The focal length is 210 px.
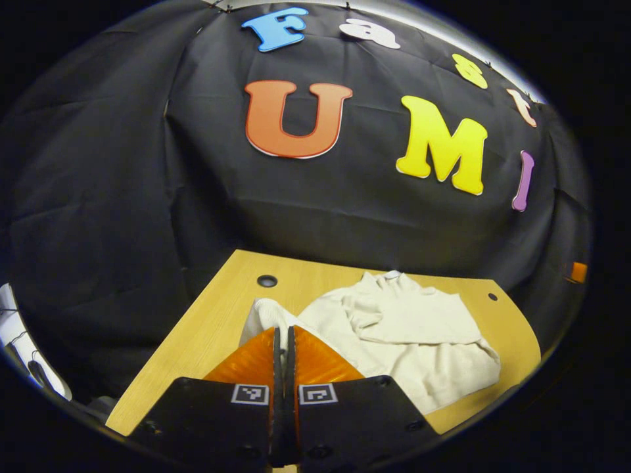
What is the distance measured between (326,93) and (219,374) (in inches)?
26.33

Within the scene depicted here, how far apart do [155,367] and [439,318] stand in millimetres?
613

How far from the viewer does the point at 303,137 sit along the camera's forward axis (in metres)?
0.519

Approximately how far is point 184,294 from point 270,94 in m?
0.830

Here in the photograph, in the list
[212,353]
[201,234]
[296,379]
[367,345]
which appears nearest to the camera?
[296,379]

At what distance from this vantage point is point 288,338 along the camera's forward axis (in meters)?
0.116

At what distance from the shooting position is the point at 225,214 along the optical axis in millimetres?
598

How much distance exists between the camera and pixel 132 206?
41.5 cm

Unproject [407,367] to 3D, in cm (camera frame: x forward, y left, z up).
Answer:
(27.2, -17.0, -25.3)

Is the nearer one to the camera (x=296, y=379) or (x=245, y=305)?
(x=296, y=379)

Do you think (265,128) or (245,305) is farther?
(265,128)

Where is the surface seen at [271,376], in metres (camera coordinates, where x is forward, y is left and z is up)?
(0.074, 0.018, -0.072)

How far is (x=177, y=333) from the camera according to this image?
27.5 centimetres

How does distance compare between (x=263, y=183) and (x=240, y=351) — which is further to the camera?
(x=263, y=183)

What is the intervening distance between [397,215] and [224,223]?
1.731 feet

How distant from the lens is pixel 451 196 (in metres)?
0.546

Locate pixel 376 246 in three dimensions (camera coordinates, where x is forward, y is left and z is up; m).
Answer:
(0.626, -0.188, -0.034)

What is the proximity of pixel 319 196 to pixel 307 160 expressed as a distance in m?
0.117

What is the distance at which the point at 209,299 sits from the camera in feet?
1.254

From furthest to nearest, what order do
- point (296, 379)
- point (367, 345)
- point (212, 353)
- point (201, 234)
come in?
point (201, 234) → point (367, 345) → point (212, 353) → point (296, 379)

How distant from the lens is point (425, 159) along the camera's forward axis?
0.506 m

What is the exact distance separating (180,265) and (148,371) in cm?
50.7

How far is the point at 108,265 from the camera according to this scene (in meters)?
0.375
